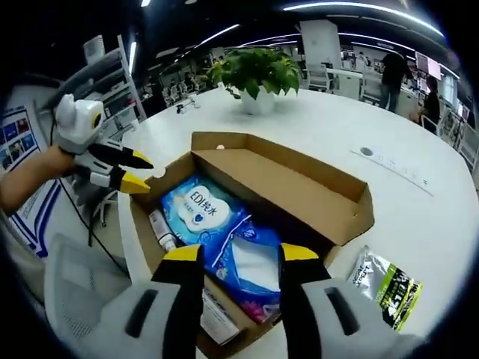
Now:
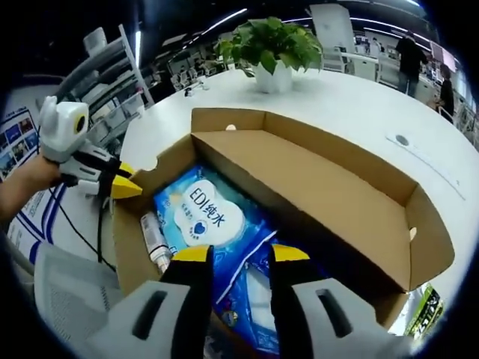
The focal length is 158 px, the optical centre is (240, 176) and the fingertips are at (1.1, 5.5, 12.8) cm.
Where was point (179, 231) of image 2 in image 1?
[183, 221]
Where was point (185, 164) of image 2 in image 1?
[185, 174]
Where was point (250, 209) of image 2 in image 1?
[234, 202]
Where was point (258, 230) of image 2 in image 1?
[239, 215]
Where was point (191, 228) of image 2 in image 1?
[193, 218]
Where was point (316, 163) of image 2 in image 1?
[282, 173]
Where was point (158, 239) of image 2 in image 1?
[165, 229]
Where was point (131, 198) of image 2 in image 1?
[140, 195]
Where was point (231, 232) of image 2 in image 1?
[221, 219]
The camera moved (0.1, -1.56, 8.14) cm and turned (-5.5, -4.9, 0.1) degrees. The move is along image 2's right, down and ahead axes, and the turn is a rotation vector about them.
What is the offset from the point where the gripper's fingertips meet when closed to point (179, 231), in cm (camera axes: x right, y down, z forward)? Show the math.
In image 1: (183, 221)
Lens distortion: small
Without the rotation = (183, 221) rotated by (5.5, 4.9, -0.1) degrees = (199, 204)
Parallax in y = 204 - 231 = -27 px
Pixels from centre = 204 - 176 = 28 px
Depth = (focal length * move down - pixels from centre * move ahead) / parallax = (158 * (-1.56) - 28 * 8.14) / (-27) = (-246.48 - 227.92) / (-27) = -474.4 / (-27) = 17.6 cm
Right of the camera: about -7.4 cm
Down from the camera: about 6.7 cm
From the fingertips = (right, down, depth) - fingertips = (-7.4, 6.7, 17.6) - (1.1, 5.5, 12.8) = (-8.5, 1.2, 4.8) cm
Between the fingers? no
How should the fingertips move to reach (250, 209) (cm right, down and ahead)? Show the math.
In image 1: (234, 202)
Lens distortion: small
Without the rotation = (234, 202) rotated by (5.5, 4.9, -0.1) degrees = (248, 187)
Parallax in y = 187 - 209 = -22 px
Pixels from centre = 187 - 176 = 11 px
Depth = (focal length * move down - pixels from centre * move ahead) / parallax = (158 * (-1.56) - 11 * 8.14) / (-22) = (-246.48 - 89.54) / (-22) = -336.02 / (-22) = 15.3 cm
Right of the camera = (x - centre x) * depth / focal length = (250 - 240) * 15.3 / 158 = 1.0 cm
Down from the camera = (y - centre y) * depth / focal length = (209 - 176) * 15.3 / 158 = 3.2 cm
From the fingertips = (right, down, depth) - fingertips = (1.0, 3.2, 15.3) - (1.1, 5.5, 12.8) = (-0.1, -2.3, 2.5) cm
Between the fingers? no
